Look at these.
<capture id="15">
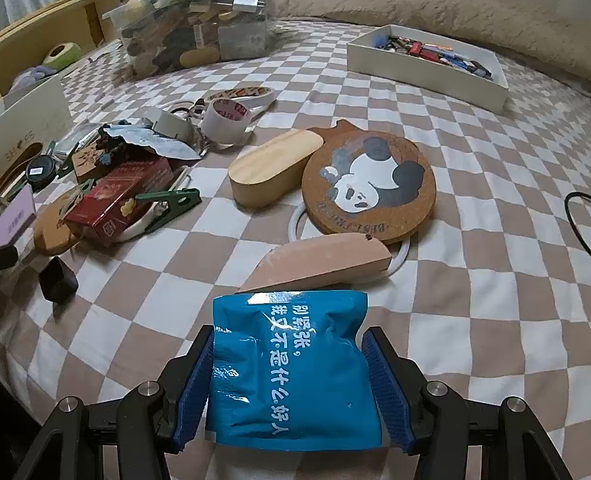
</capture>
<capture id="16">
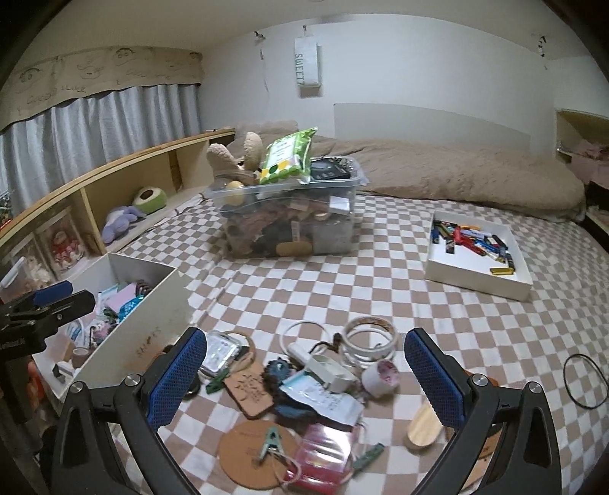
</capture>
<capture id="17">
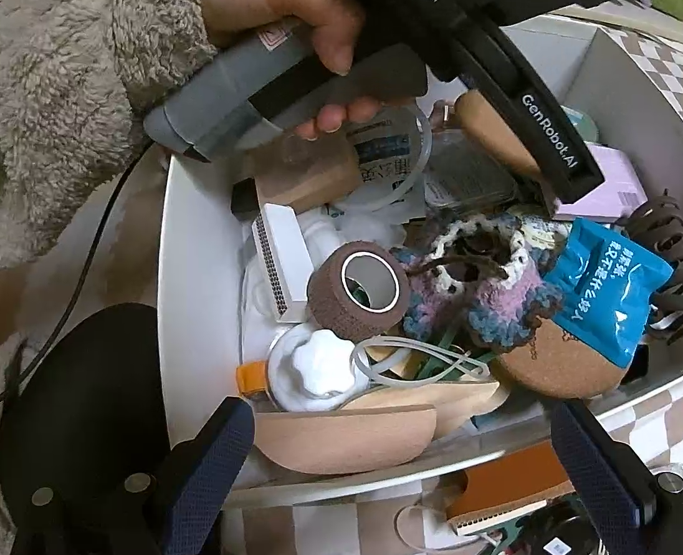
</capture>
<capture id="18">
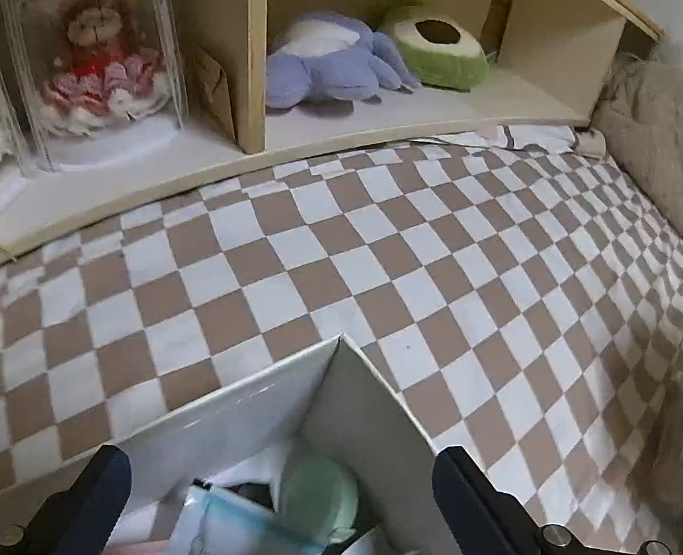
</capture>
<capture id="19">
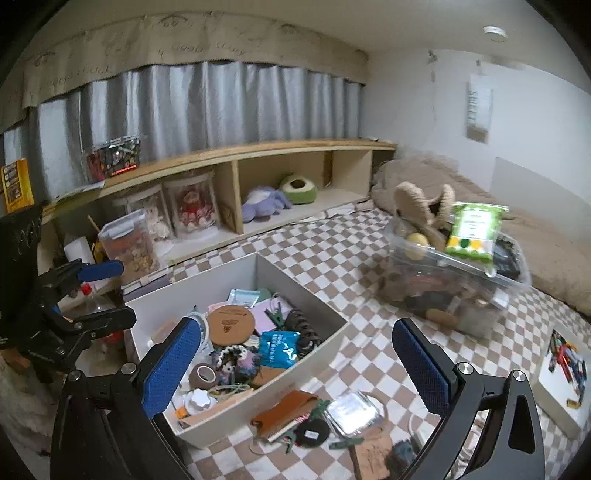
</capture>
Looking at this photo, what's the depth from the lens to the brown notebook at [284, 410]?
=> 28.3 centimetres
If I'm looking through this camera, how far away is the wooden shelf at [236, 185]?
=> 64.9 centimetres
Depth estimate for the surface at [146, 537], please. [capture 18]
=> 17.2 centimetres
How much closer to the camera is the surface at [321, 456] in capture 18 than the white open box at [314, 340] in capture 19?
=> 14.5 centimetres
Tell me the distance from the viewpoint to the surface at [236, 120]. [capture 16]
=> 121.4 centimetres
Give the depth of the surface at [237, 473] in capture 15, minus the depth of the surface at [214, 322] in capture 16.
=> -31.4 centimetres
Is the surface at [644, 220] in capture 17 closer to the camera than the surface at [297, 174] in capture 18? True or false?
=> True
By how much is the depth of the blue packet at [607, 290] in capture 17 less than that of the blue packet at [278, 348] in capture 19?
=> 17.9 centimetres
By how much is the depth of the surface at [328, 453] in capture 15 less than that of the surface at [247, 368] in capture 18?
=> 15.1 centimetres
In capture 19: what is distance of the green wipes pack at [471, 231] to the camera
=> 36.7 centimetres
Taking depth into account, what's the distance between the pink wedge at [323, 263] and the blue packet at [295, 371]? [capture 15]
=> 7.2 centimetres
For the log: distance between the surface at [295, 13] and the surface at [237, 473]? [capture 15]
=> 112.6 centimetres
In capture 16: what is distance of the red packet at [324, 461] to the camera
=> 17.6 centimetres
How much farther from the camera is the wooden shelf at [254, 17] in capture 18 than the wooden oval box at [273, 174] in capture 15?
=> 6.2 centimetres
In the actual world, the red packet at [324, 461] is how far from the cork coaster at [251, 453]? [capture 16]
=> 8.8 centimetres
